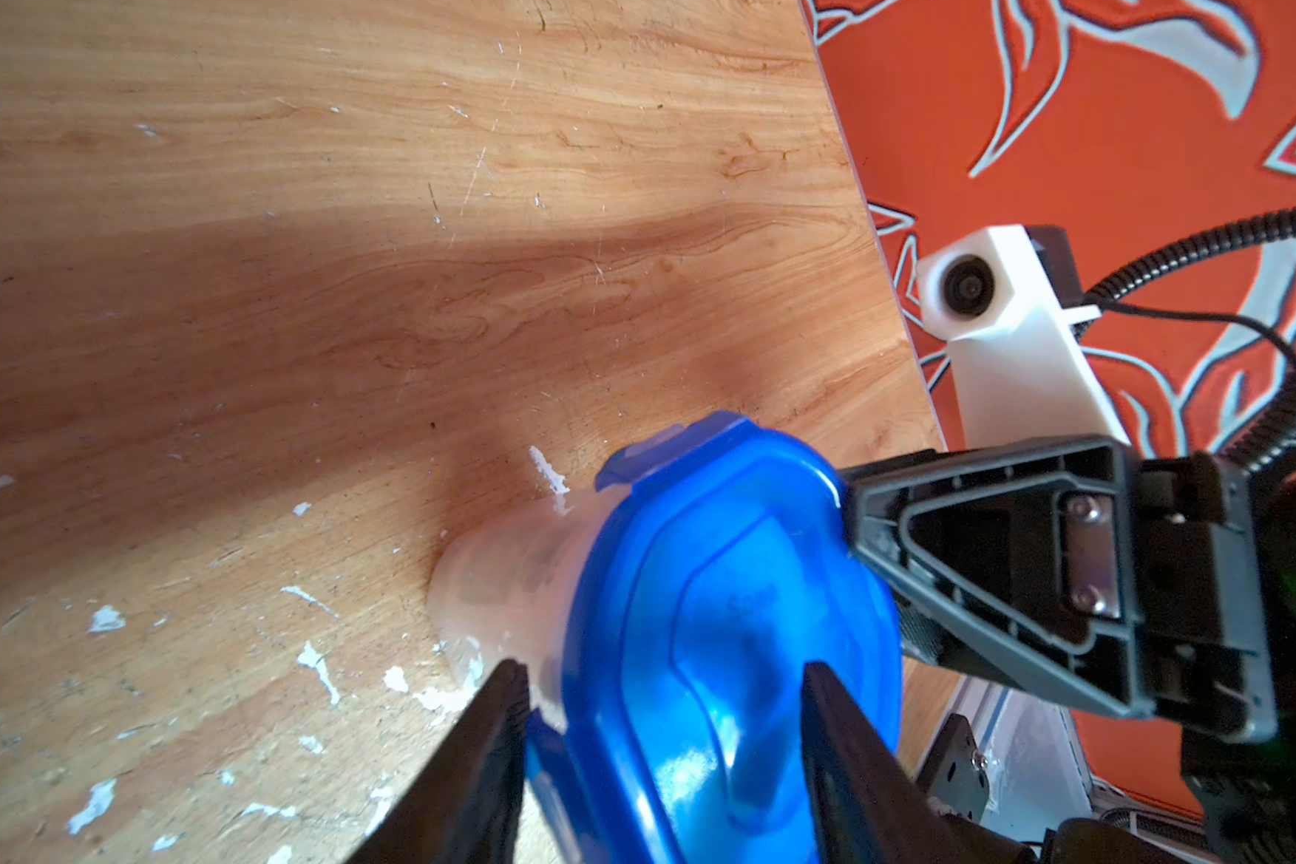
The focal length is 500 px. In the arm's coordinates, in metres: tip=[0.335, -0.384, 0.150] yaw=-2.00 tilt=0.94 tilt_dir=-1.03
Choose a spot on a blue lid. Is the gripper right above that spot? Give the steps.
Blue lid: pixel (726, 591)
Going straight down, the gripper lands at: (672, 687)
Error right in the image ≈ 0.006 m
Error up in the image ≈ 0.017 m
Image right, in the arm's axes = (cos(yaw), sin(yaw)) = (cos(-2.00), sin(-2.00)) = (-0.416, -0.909)
Image up, in the arm's axes = (-sin(yaw), cos(yaw)) = (0.909, -0.416)
Move = error right * image right + error up * image up = 0.006 * (-0.416, -0.909) + 0.017 * (0.909, -0.416) = (0.013, -0.013) m
Goal = tip + move = (0.335, -0.384) + (0.013, -0.013) = (0.348, -0.397) m
Distance to move = sqrt(0.013^2 + (-0.013)^2) = 0.018 m
Lined up (within 0.02 m)? 0.018 < 0.02, so yes
